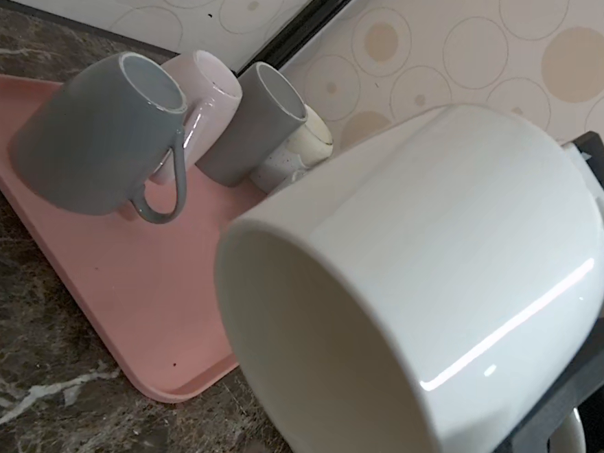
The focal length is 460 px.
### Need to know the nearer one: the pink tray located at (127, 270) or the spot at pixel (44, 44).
The pink tray located at (127, 270) is nearer the lens.

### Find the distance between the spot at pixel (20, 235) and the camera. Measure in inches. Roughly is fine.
Approximately 15 in.

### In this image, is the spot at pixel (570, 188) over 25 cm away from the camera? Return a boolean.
False

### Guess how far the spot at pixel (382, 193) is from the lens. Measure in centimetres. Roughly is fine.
10 cm, roughly.

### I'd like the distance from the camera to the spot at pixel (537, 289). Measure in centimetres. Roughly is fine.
10 cm or so.

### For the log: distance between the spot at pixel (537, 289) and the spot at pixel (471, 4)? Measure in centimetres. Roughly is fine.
Somewhere around 69 cm.

